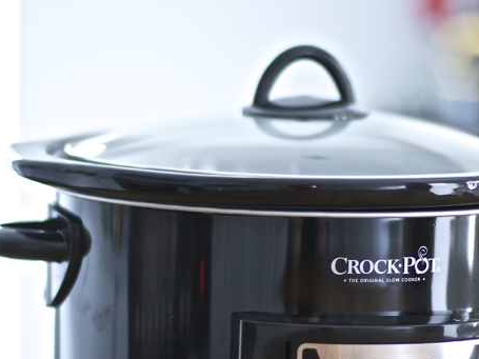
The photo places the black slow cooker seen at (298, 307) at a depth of 0.717 m.
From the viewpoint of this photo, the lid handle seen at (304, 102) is 0.859 m away.
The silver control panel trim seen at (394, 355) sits 0.721 m from the camera.
